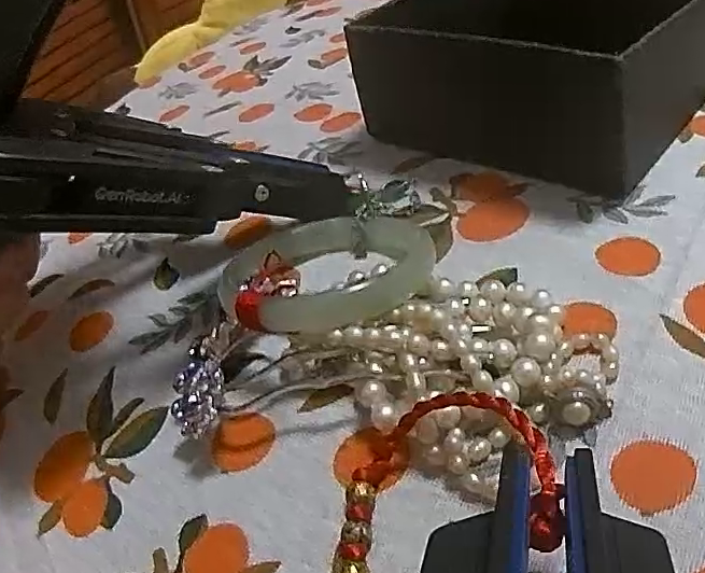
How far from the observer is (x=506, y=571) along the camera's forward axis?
3.31 inches

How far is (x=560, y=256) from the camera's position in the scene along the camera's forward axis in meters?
0.211

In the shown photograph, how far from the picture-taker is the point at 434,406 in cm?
15.7

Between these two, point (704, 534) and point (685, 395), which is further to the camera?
point (685, 395)

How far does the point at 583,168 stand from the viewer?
0.226 meters

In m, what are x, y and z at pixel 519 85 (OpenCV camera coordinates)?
(0.057, -0.072, 0.224)

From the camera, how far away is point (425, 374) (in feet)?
0.555

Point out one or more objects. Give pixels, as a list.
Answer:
- red cord (538,448)

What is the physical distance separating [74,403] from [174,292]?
5.9 centimetres

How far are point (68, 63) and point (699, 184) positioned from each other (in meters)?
0.893

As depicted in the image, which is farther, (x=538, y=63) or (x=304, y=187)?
(x=304, y=187)

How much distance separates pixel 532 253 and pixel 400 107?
97mm

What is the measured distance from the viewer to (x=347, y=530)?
15.4 cm

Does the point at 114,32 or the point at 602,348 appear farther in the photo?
the point at 114,32

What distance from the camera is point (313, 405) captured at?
0.632 ft

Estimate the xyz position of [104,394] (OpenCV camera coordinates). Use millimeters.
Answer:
(-91, 36, 224)

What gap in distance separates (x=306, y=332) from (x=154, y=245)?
5.24 inches

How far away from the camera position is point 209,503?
17.7 centimetres
